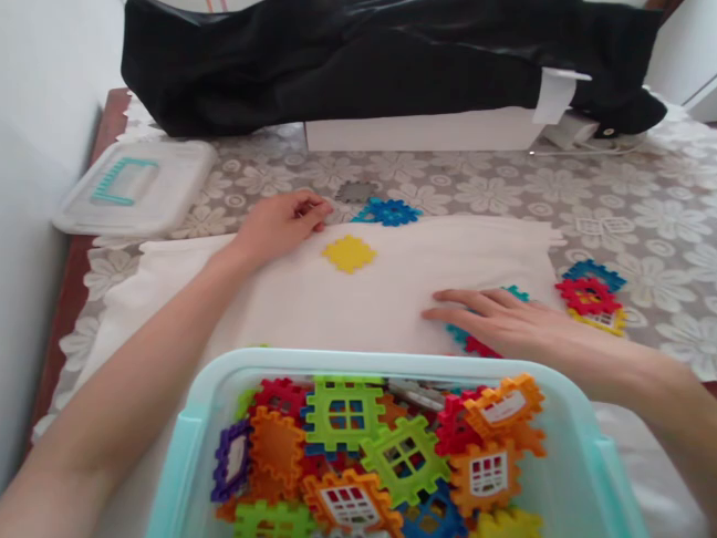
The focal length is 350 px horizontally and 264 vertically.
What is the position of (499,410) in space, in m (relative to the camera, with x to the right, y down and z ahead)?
(0.088, 0.119, 0.245)

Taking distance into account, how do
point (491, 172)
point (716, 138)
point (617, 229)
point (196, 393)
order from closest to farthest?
point (196, 393)
point (617, 229)
point (491, 172)
point (716, 138)

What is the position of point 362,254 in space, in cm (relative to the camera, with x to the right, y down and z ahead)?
(0.3, -2.3, 42.2)

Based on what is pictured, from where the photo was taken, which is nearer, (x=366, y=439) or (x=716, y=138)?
(x=366, y=439)

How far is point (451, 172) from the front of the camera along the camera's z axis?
53.3 centimetres

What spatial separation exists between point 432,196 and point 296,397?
15.03 inches

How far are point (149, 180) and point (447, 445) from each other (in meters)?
0.540

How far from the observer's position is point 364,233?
1.420 feet

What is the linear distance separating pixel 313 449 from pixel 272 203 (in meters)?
0.295

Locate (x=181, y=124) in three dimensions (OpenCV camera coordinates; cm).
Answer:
(-27.3, -29.6, 49.5)

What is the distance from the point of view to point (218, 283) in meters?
0.333

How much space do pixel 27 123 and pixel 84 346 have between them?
415mm

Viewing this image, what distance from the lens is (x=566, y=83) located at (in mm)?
422

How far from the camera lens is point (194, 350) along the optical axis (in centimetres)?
32.1

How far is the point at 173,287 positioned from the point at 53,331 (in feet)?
0.486

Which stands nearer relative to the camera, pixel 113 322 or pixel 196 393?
pixel 196 393

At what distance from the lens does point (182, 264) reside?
0.393m

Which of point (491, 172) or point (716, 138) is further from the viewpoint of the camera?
point (716, 138)

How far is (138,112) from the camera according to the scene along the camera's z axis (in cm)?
58.2

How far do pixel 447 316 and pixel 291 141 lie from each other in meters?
0.435

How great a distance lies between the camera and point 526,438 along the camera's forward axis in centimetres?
25.7

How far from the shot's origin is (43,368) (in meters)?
0.340

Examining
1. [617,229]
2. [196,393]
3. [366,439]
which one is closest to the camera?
[196,393]
